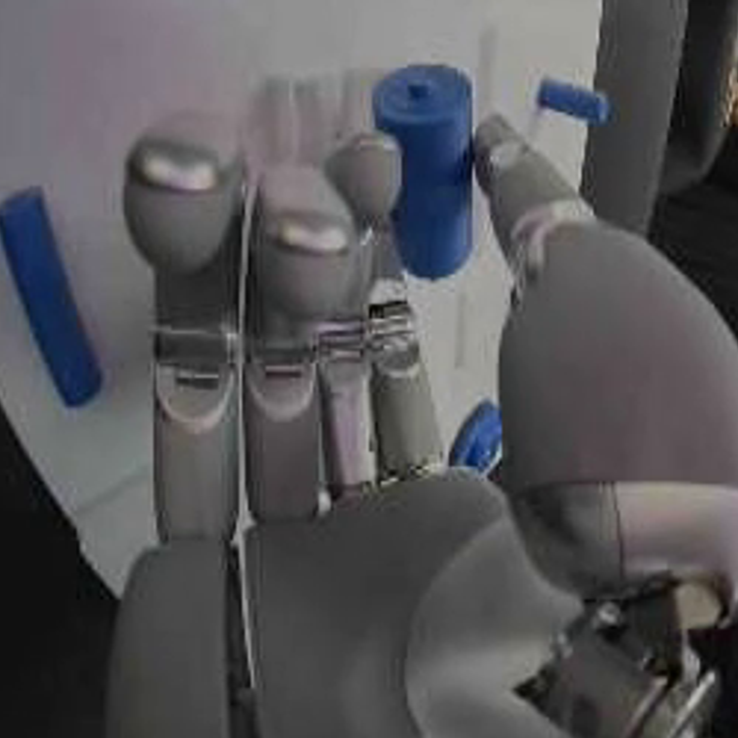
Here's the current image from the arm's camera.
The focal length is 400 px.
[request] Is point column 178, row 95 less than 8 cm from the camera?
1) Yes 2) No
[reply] 2)
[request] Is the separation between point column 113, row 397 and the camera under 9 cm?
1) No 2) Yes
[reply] 1)
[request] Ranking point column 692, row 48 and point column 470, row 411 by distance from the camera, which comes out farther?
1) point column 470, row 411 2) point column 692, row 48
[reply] 2)
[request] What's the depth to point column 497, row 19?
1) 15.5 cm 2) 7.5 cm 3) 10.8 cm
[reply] 1)
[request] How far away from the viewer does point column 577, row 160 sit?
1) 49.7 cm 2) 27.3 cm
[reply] 2)
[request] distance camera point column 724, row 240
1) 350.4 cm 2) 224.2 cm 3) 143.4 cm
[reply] 3)
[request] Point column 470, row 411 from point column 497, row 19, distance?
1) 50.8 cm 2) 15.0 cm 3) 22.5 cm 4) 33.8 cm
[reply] 3)
